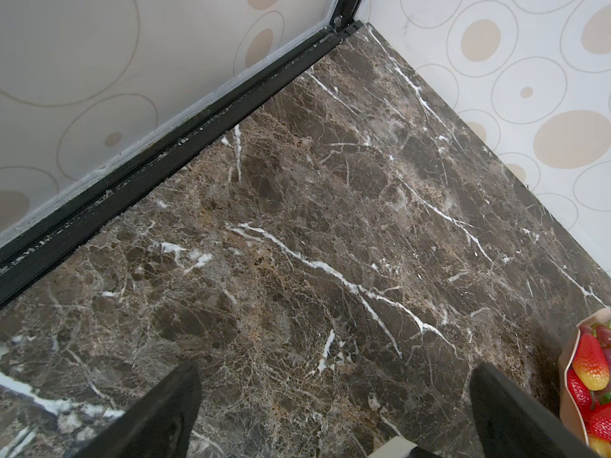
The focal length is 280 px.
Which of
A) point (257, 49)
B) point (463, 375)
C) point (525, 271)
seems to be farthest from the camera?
point (525, 271)

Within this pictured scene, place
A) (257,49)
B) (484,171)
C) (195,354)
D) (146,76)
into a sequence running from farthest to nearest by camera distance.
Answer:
(484,171)
(257,49)
(146,76)
(195,354)

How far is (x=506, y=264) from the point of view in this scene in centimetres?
41.8

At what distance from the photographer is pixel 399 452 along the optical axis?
16.9cm

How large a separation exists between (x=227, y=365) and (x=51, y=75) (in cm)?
24.5

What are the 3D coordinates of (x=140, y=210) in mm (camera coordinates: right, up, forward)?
(-150, 16, 273)

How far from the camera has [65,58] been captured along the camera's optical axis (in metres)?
0.212

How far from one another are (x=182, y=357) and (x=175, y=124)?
25.3 centimetres

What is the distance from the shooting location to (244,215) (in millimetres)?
305

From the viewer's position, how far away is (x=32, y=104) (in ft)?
0.714

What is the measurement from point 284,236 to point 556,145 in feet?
1.657

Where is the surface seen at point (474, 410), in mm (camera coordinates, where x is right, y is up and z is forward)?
(58, -58, 90)

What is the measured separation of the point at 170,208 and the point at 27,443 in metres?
0.178

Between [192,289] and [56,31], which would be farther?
[192,289]

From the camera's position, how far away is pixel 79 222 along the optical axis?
0.285 metres

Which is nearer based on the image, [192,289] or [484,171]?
[192,289]

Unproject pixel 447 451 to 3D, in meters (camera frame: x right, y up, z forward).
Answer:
(0.158, -0.230, 0.298)

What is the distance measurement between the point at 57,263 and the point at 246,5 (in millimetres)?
304

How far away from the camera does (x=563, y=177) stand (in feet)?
1.538

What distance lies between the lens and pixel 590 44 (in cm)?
34.5

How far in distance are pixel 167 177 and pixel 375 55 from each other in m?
0.384

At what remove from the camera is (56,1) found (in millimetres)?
184

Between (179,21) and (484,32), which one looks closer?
(179,21)
